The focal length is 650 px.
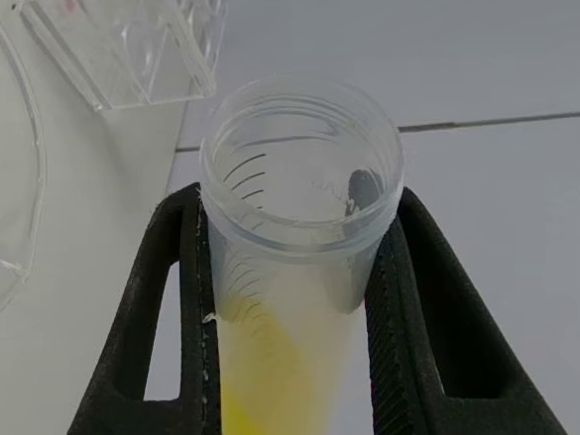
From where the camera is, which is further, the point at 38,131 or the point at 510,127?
the point at 510,127

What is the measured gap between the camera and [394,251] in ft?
0.30

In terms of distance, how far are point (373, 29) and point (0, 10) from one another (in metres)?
0.28

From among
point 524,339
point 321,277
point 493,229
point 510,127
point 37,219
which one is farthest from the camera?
point 510,127

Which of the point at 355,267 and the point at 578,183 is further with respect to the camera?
the point at 578,183

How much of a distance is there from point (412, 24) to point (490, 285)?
0.22m

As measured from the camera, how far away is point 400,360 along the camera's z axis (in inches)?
3.06

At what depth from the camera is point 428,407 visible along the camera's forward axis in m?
0.07

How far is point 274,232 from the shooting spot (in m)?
0.09

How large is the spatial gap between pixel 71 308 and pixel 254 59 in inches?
10.14

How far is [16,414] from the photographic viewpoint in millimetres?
295

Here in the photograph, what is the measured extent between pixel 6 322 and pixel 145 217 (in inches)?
6.02

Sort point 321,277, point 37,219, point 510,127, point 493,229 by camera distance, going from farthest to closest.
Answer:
1. point 510,127
2. point 493,229
3. point 37,219
4. point 321,277

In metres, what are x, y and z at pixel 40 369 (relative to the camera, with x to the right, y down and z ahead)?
(-0.127, 0.077, 0.315)

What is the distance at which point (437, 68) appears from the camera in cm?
45.8

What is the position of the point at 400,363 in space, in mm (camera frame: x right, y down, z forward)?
(13, 17, 77)

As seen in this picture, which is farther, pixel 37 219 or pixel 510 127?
pixel 510 127

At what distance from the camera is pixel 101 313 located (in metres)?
0.37

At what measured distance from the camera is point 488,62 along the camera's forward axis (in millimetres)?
450

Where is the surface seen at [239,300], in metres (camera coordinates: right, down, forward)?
(-0.008, 0.013, 0.099)

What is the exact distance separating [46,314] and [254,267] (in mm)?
263

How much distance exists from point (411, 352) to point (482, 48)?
420 millimetres

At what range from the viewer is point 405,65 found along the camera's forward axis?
1.536ft
